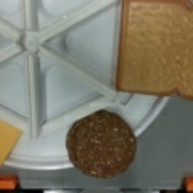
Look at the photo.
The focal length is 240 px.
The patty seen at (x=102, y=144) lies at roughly 25 centimetres from the camera.
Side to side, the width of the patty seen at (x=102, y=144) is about 7 centimetres.
